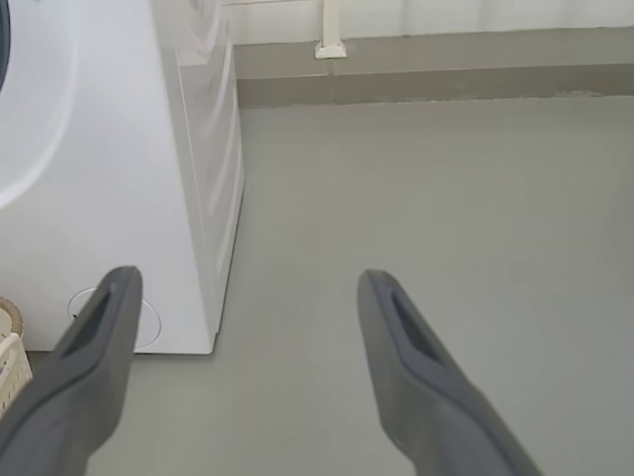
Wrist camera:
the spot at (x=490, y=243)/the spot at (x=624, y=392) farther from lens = spot at (x=490, y=243)
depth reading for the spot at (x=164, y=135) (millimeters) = 462
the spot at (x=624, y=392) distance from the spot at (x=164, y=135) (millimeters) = 544
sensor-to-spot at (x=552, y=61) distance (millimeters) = 1228
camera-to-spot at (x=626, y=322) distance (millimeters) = 723
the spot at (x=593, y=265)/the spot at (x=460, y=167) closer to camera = spot at (x=593, y=265)
